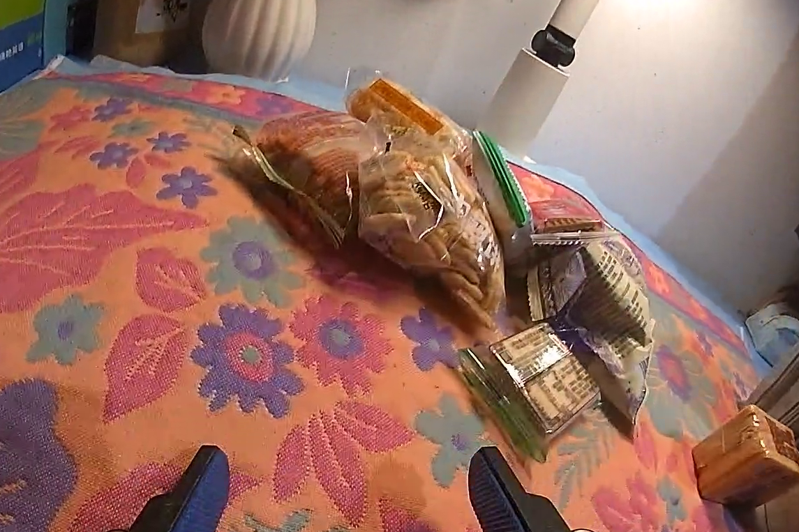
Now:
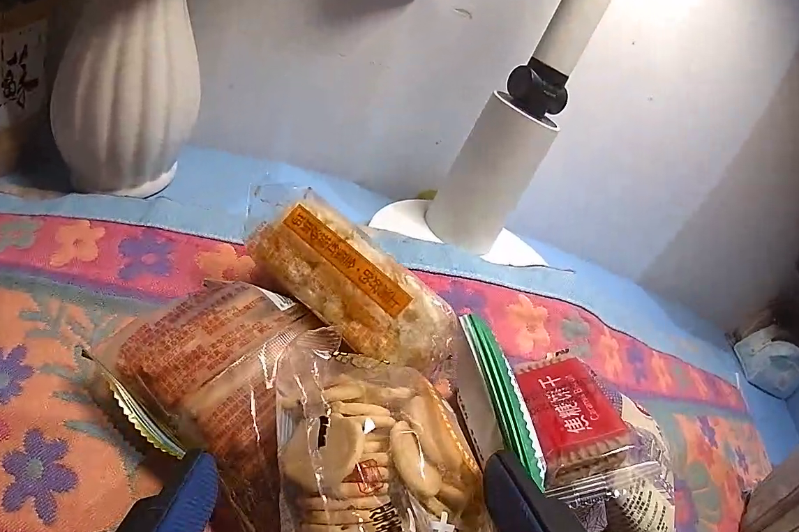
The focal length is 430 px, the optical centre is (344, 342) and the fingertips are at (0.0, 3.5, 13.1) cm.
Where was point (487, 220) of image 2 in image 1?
[515, 140]
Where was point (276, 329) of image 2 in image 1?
[363, 126]
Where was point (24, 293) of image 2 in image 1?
[184, 112]
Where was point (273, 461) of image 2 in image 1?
[355, 183]
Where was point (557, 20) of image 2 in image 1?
out of view
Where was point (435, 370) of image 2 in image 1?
[456, 157]
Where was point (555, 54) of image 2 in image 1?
[566, 22]
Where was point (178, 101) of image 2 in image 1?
[301, 31]
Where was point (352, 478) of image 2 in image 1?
[406, 166]
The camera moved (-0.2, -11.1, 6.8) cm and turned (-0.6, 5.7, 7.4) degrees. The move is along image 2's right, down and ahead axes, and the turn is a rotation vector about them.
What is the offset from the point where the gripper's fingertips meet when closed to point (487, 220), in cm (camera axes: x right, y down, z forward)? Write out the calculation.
In image 1: (515, 140)
Lens distortion: too large to triangulate
Estimated depth ≈ 24.9 cm
Right of the camera ≈ 8.9 cm
Down from the camera ≈ -7.6 cm
Offset = (right, down, depth) − fingertips = (8.9, -7.6, 24.9) − (0.0, 3.5, 13.1) = (8.9, -11.1, 11.8) cm
Would closing now pinch that exact spot? no
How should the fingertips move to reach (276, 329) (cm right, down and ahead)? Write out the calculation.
In image 1: (363, 126)
Lens distortion: too large to triangulate
Estimated depth ≈ 14.1 cm
Right of the camera = (x − centre x) × depth / focal length = (276 − 344) × 14.1 / 430 = -2.2 cm
Down from the camera = (y − centre y) × depth / focal length = (329 − 342) × 14.1 / 430 = -0.4 cm
Offset = (right, down, depth) − fingertips = (-2.2, -0.4, 14.1) − (0.0, 3.5, 13.1) = (-2.2, -3.9, 1.0) cm
Would closing now pinch that exact spot? no
